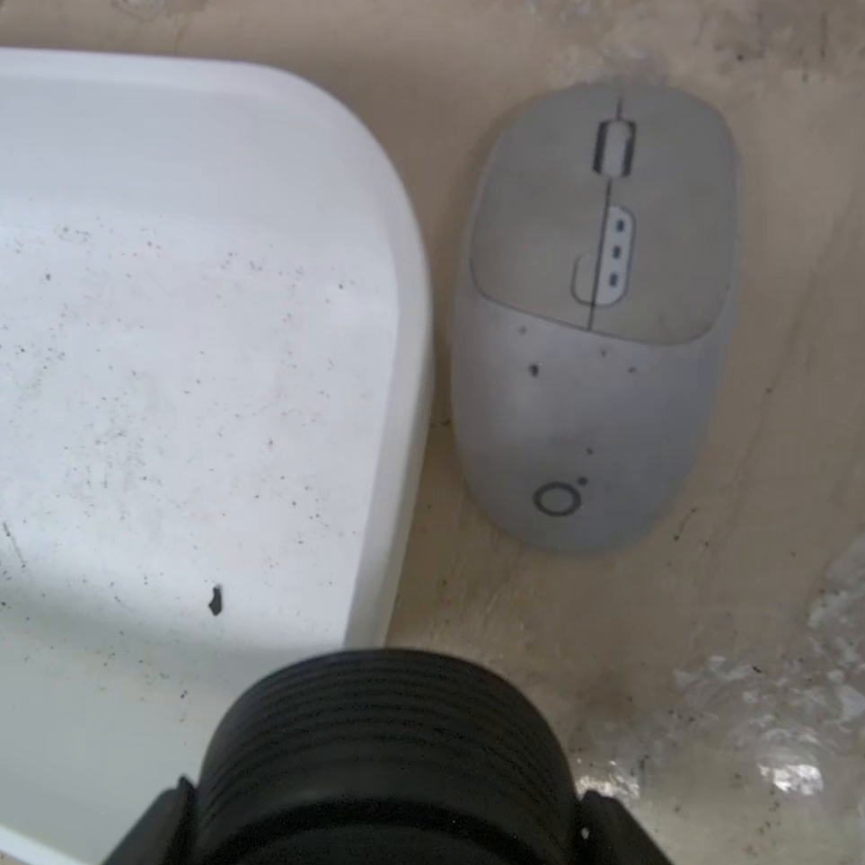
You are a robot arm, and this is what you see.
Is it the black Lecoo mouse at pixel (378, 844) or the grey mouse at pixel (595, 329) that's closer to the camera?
That's the black Lecoo mouse.
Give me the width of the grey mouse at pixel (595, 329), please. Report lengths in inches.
It measures about 2.4 inches.
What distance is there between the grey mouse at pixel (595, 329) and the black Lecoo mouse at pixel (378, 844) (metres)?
~0.104 metres
